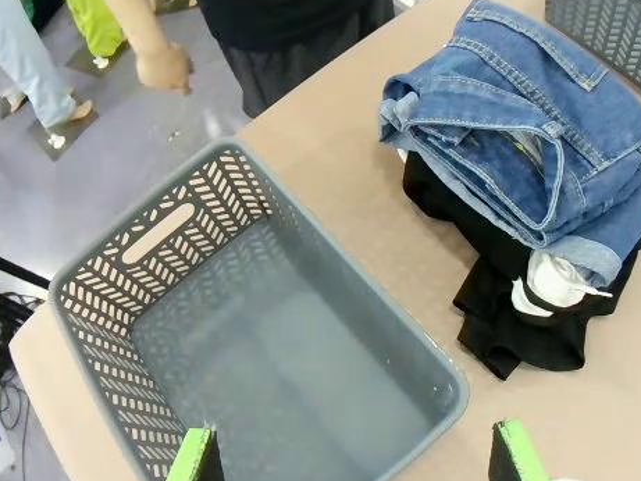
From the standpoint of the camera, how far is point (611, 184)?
35.3 centimetres

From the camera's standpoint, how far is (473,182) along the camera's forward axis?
39.2 cm

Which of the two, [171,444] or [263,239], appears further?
[263,239]

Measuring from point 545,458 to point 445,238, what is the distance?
0.229 m

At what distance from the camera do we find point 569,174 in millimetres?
355

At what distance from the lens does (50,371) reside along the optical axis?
1.689ft

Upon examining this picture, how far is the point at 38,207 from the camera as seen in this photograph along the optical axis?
6.059ft

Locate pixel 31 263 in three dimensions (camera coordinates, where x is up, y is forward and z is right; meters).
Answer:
(-0.071, 1.721, -1.114)

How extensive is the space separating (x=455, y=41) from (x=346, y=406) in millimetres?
334

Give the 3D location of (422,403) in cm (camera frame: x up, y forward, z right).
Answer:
(-14.1, 41.3, 8.7)

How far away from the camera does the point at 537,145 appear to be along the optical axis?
1.191 feet

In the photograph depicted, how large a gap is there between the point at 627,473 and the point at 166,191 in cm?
48.1

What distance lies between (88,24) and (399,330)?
2.203 m

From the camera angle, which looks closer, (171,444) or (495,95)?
(495,95)

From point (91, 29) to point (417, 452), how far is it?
2287 mm

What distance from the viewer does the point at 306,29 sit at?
0.771m

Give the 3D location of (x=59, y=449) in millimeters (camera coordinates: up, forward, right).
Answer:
(-224, 470, -291)

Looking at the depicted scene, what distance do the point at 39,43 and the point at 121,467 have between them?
178.2cm

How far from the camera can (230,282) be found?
508 mm

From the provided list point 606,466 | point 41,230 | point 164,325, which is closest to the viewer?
point 606,466

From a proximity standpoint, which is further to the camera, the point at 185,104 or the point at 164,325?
the point at 185,104

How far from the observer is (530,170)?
36.9 cm

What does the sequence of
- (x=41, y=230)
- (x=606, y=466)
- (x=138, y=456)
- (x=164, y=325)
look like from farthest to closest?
(x=41, y=230)
(x=164, y=325)
(x=606, y=466)
(x=138, y=456)
